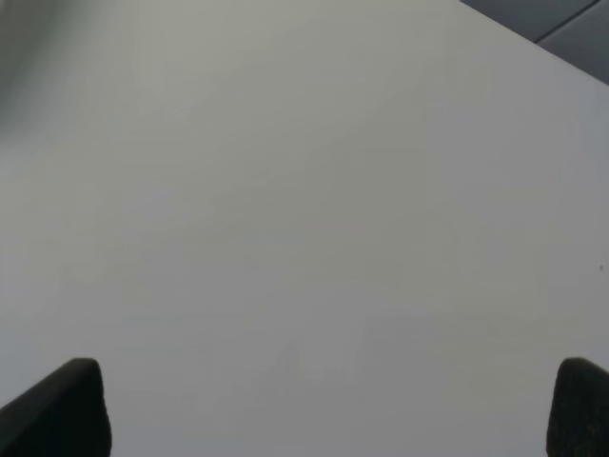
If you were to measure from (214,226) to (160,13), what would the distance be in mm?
150

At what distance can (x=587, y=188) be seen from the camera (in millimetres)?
506

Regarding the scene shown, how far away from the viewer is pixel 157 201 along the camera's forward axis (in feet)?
1.234

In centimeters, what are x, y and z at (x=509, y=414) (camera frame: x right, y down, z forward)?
(15.3, 13.9, 44.2)

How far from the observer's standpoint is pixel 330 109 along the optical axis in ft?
1.414

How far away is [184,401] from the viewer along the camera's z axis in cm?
36.4

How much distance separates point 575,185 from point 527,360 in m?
0.158

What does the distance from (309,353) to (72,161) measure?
0.197m

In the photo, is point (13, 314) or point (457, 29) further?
point (457, 29)

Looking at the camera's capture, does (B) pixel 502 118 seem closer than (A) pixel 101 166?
No

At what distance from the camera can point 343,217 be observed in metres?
0.420

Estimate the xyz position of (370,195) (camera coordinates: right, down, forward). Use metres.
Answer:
(0.048, -0.026, 0.431)

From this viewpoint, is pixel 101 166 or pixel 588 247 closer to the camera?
pixel 101 166

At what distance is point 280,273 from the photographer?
397 millimetres

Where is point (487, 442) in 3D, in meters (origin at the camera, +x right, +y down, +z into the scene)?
(0.134, 0.156, 0.432)

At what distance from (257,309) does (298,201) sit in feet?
0.268

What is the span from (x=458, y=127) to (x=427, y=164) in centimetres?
4.5

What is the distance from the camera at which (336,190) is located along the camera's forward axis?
1.383 feet

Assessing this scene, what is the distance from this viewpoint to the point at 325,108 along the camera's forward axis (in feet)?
1.409

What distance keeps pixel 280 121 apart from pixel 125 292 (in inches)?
6.26

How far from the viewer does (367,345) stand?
411 mm
